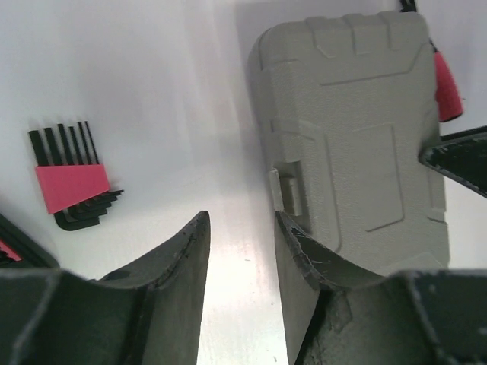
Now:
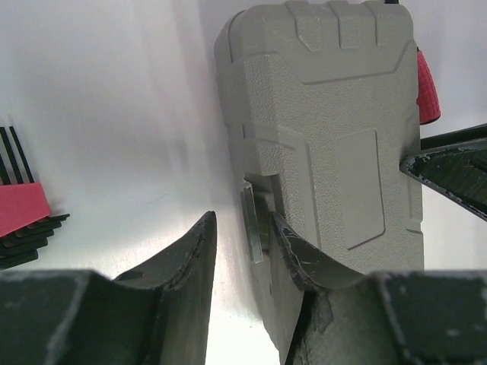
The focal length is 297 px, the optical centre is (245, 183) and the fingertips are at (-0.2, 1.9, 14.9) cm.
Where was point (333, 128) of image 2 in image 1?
[349, 122]
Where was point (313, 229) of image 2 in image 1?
[332, 210]
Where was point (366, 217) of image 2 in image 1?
[384, 203]
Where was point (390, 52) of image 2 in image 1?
[404, 55]
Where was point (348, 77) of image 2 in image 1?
[362, 78]
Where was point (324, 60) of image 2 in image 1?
[340, 64]
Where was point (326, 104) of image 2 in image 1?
[342, 102]
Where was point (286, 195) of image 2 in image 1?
[307, 179]
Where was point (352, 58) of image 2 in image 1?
[366, 62]
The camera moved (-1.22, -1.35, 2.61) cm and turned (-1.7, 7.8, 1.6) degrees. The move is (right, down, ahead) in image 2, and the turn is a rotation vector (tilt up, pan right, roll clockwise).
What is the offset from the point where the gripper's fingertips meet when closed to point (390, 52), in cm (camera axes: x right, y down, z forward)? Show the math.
In image 1: (404, 55)
Lens distortion: small
Corrected for the turn = (404, 55) rotated by (1.7, -7.8, -1.6) degrees = (353, 49)
Parallax in x = 353 - 390 = -37 px
Pixels from centre = 353 - 245 = 108 px
Depth = (focal length * move right - pixels from centre * move ahead) / parallax = (297 * (-1.22) - 108 * 2.61) / (-37) = (-362.34 - 281.88) / (-37) = -644.22 / (-37) = 17.4 cm
Right of the camera = (x - centre x) * depth / focal length = (390 - 245) * 17.4 / 297 = 8.5 cm
Down from the camera = (y - centre y) * depth / focal length = (52 - 183) * 17.4 / 297 = -7.7 cm
Offset = (right, down, depth) - fingertips = (8.5, -7.7, 17.4) - (-0.2, 1.9, 14.9) = (8.7, -9.6, 2.5) cm
Between the fingers? no
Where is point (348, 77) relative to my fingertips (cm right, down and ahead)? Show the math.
In image 1: (362, 78)
Lens distortion: small
Corrected for the turn = (362, 78) rotated by (1.7, -7.8, -1.6) degrees = (315, 70)
Parallax in x = 315 - 348 = -33 px
Pixels from centre = 315 - 245 = 70 px
Depth = (focal length * move right - pixels from centre * move ahead) / parallax = (297 * (-1.22) - 70 * 2.61) / (-33) = (-362.34 - 182.7) / (-33) = -545.04 / (-33) = 16.5 cm
Right of the camera = (x - centre x) * depth / focal length = (348 - 245) * 16.5 / 297 = 5.7 cm
Down from the camera = (y - centre y) * depth / focal length = (77 - 183) * 16.5 / 297 = -5.9 cm
Offset = (right, down, depth) - fingertips = (5.7, -5.9, 16.5) - (-0.2, 1.9, 14.9) = (5.9, -7.8, 1.6) cm
Between the fingers? no
